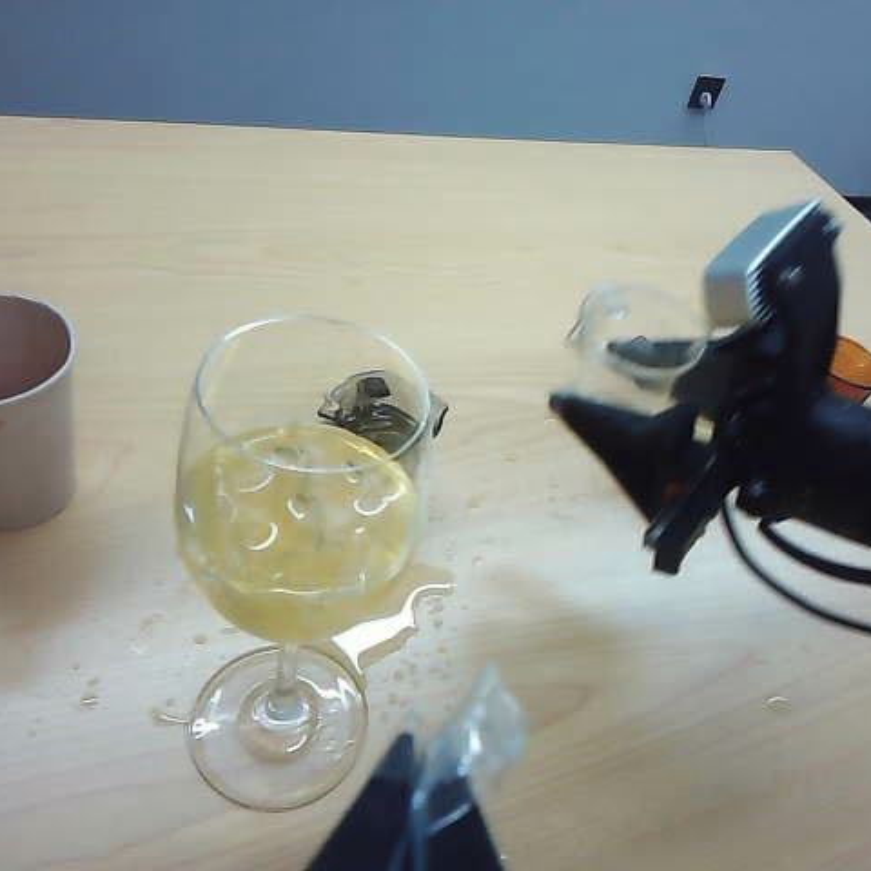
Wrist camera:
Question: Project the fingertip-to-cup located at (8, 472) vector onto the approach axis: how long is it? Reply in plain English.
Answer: To be level with the cup located at (8, 472), the gripper must still advance 9.8 inches.

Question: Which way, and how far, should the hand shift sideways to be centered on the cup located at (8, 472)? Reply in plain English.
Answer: Taken left-right from the claw, the cup located at (8, 472) is located 8.4 inches to the left.

